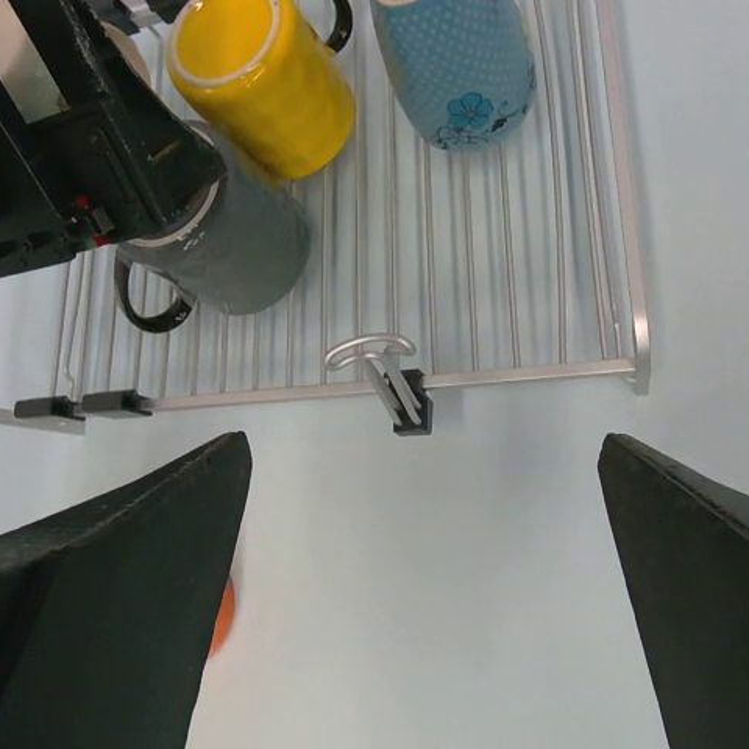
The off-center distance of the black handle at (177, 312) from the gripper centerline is 16.0 cm left.
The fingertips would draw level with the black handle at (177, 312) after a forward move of 19.7 cm.
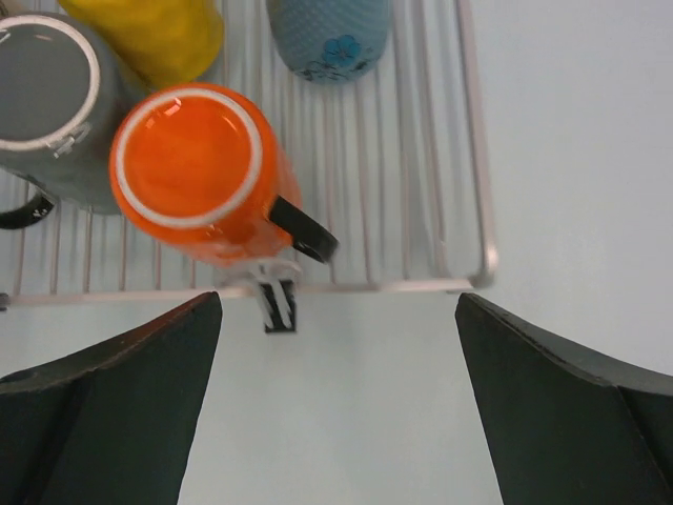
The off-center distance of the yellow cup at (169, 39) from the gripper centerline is 10.2 cm left.
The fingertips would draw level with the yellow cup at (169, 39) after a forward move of 18.1 cm.
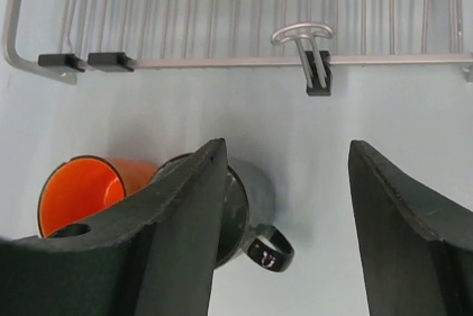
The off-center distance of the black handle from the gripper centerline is 1.3 cm left.
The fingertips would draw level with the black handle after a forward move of 3.7 cm.
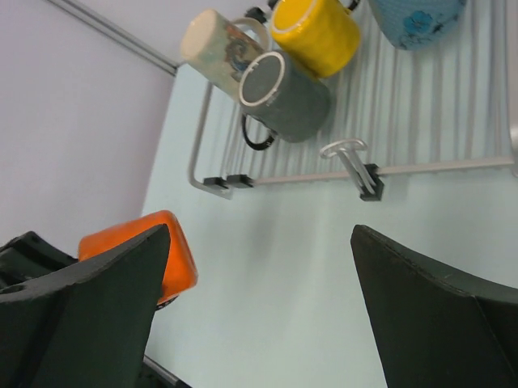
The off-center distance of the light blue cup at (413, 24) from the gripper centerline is 15.7 cm right.
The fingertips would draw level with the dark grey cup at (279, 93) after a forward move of 22.7 cm.
